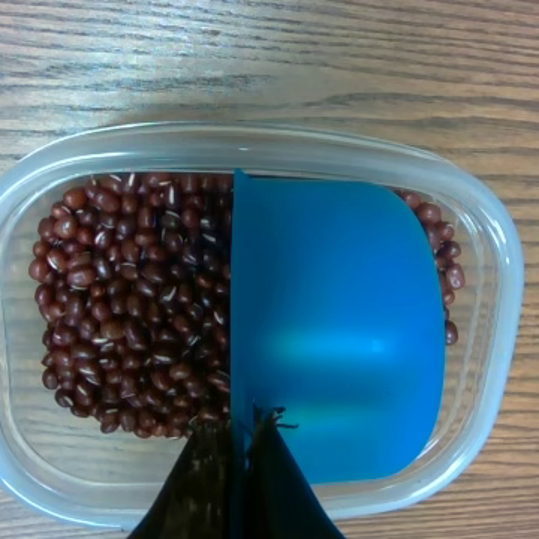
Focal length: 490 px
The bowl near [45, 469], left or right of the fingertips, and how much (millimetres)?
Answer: left by 62 mm
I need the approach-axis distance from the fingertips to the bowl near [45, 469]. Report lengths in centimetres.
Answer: 3.6 cm
